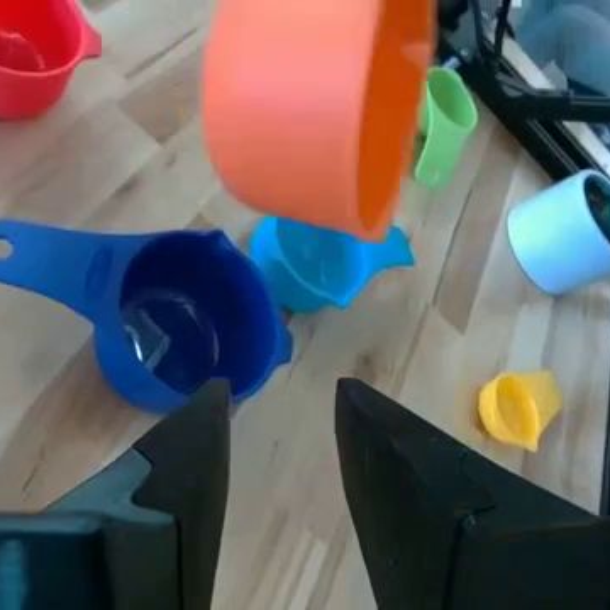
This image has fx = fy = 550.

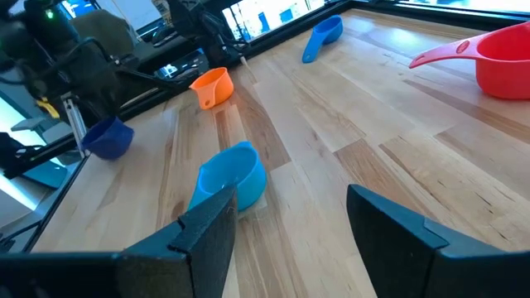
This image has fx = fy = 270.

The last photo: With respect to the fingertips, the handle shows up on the right side of the frame.
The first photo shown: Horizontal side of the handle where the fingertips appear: right
